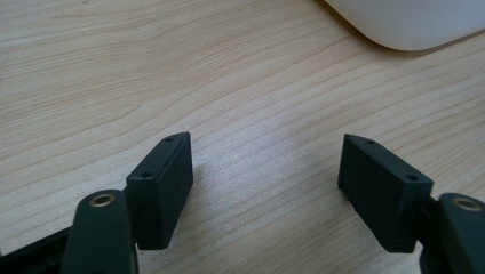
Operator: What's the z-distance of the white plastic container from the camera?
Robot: 12.6 cm
